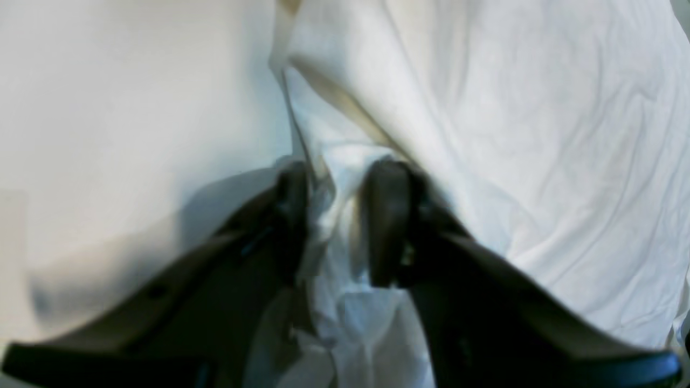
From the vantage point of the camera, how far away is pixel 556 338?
4.9 cm

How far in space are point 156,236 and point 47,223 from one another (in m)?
0.033

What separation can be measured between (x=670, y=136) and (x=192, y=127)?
406mm

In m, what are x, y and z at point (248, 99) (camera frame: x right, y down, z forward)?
(-0.044, -0.042, 0.126)

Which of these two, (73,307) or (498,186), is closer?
(73,307)

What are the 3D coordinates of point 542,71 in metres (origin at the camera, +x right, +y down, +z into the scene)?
(0.121, -0.079, 0.183)

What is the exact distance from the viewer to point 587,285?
20.5 cm

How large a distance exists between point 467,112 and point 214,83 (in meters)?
0.126

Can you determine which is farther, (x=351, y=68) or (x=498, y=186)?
(x=498, y=186)

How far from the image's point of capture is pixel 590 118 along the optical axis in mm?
204

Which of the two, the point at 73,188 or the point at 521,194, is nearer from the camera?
the point at 73,188

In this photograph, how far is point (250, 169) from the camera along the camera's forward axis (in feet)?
0.407

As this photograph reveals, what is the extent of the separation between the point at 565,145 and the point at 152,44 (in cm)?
23.4

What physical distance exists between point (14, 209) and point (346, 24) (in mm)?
128

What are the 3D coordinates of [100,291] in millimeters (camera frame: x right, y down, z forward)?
(-89, 34, 103)

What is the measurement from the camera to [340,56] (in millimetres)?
103

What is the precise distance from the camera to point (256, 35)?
0.127m

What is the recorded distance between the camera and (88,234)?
0.103 meters

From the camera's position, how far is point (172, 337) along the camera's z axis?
0.181 feet

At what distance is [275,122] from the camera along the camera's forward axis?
0.423ft

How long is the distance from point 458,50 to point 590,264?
0.576 ft
